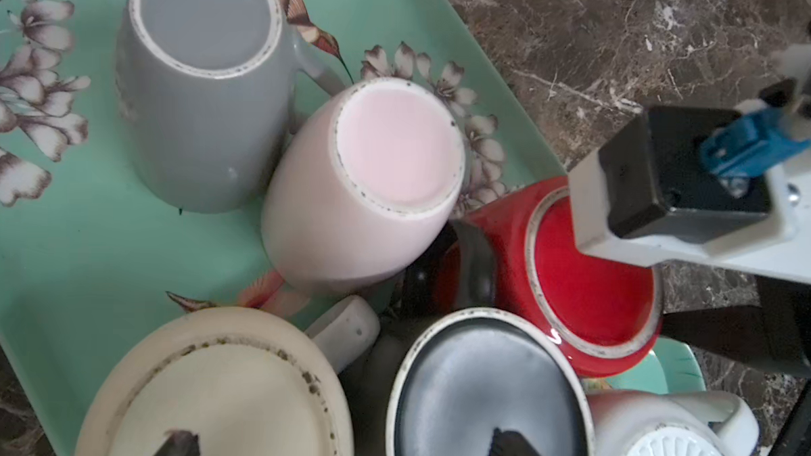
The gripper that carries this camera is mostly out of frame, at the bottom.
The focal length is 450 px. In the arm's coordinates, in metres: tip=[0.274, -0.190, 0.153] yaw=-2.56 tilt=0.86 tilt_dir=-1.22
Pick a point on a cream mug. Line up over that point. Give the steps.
Cream mug: pixel (221, 440)
Where the gripper would land: (307, 434)
Offset right in the image ≈ -0.024 m
Offset up in the image ≈ -0.001 m
Image right, in the arm's axes = (cos(yaw), sin(yaw)) = (cos(-2.56), sin(-2.56)) = (-0.836, -0.549)
Image up, in the arm's axes = (-sin(yaw), cos(yaw)) = (0.549, -0.836)
Move = offset right * image right + offset up * image up = -0.024 * (-0.836, -0.549) + (-0.001) * (0.549, -0.836) = (0.020, 0.014) m
Target = tip + move = (0.274, -0.190) + (0.020, 0.014) = (0.294, -0.176) m
Distance to move = sqrt(0.020^2 + 0.014^2) = 0.024 m
Lined up before the move (within 0.02 m)? 0.024 >= 0.02, so no
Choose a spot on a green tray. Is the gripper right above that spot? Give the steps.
Green tray: pixel (67, 243)
Where the gripper would land: (307, 434)
Offset right in the image ≈ -0.101 m
Offset up in the image ≈ 0.072 m
Image right, in the arm's axes = (cos(yaw), sin(yaw)) = (cos(-2.56), sin(-2.56)) = (-0.836, -0.549)
Image up, in the arm's axes = (-sin(yaw), cos(yaw)) = (0.549, -0.836)
Move = offset right * image right + offset up * image up = -0.101 * (-0.836, -0.549) + 0.072 * (0.549, -0.836) = (0.124, -0.005) m
Target = tip + move = (0.274, -0.190) + (0.124, -0.005) = (0.398, -0.195) m
Distance to move = sqrt(0.124^2 + (-0.005)^2) = 0.124 m
Lined up (within 0.02 m)? 0.124 >= 0.02, so no
